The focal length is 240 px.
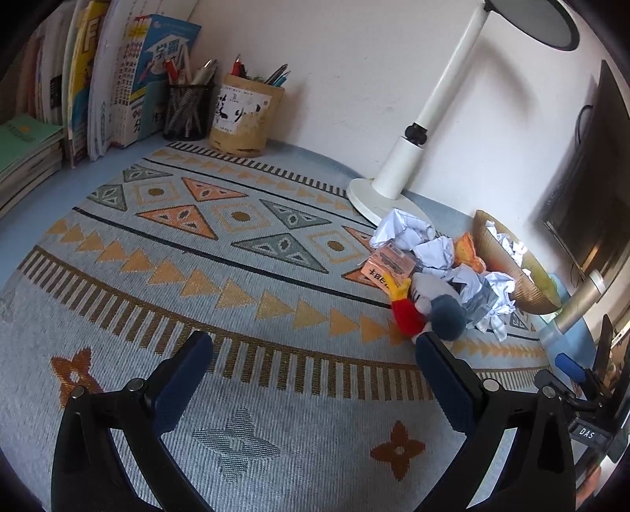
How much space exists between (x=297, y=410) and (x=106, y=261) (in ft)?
0.552

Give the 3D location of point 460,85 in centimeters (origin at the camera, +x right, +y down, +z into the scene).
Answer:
(27.4, -32.9, 29.5)

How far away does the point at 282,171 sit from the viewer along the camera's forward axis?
1.111ft

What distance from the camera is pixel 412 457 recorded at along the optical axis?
11.0 cm

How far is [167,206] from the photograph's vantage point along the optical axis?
7.81 inches

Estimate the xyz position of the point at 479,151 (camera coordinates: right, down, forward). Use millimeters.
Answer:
(341, -229, 368)

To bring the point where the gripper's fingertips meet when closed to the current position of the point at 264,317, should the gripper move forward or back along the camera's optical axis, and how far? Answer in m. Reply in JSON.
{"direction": "forward", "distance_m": 0.027}

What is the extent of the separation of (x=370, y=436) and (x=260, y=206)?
232 millimetres

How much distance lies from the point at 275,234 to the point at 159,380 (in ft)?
0.579

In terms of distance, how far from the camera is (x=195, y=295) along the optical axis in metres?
0.149

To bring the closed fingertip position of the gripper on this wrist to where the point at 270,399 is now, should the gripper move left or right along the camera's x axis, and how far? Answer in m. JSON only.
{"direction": "left", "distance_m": 0.023}

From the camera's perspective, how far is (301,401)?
12.3 centimetres

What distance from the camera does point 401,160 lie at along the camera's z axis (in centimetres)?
33.2

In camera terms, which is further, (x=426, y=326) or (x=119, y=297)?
(x=426, y=326)

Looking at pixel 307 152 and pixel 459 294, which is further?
pixel 307 152

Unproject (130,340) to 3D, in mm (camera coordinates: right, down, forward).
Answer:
(-106, 45, 107)

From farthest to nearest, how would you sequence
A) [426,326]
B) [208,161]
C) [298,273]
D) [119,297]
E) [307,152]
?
[307,152] → [208,161] → [298,273] → [426,326] → [119,297]

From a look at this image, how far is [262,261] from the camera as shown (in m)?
0.193

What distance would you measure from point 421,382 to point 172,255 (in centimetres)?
21.4

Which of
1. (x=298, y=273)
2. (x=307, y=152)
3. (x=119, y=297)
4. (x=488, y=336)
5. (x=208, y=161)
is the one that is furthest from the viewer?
(x=307, y=152)

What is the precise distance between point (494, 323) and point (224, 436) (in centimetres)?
32.0

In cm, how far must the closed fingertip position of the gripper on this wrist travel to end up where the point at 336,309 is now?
5.8

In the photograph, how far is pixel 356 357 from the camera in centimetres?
15.9

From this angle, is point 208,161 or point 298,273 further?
point 208,161

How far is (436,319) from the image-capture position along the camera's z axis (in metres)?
0.169

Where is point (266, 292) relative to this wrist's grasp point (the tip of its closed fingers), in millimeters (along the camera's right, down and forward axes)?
(-33, -14, 42)

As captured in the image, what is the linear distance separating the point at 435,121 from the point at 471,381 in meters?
0.449
